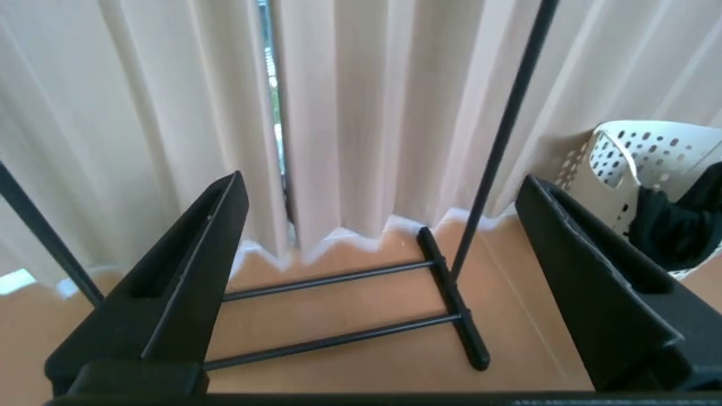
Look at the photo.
Check whether the spot at pixel (380, 280) lies at a greater depth than the spot at pixel (113, 25). Return a boolean. True
How much distance separates the camera from the spot at pixel (263, 102)? Tell me briefly. 67.8cm or so.
Depth ordering question: the spot at pixel (302, 160) in front of the spot at pixel (21, 276) relative to the camera? Return a boolean. True
I'm trying to figure out if the spot at pixel (31, 246) or the spot at pixel (46, 244) is closer to the camera. Which? Tell me briefly. The spot at pixel (46, 244), I think.
What is the Euclidean distance between the spot at pixel (21, 276) and the spot at pixel (113, 25)? Tell me briefly. Best guess: 77.9cm.
The spot at pixel (380, 280) is how far from the spot at pixel (46, 244)? Tell me briefly. Around 70.1cm, point to point.
